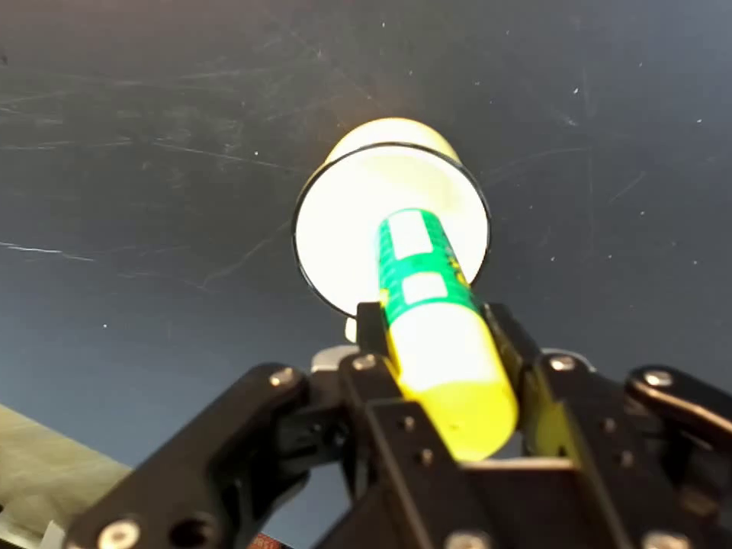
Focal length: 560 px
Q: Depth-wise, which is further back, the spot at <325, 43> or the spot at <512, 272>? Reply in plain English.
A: The spot at <512, 272> is the more distant one.
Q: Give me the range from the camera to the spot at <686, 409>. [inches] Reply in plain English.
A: About 4.6in.
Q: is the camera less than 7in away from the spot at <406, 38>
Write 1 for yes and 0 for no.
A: 0
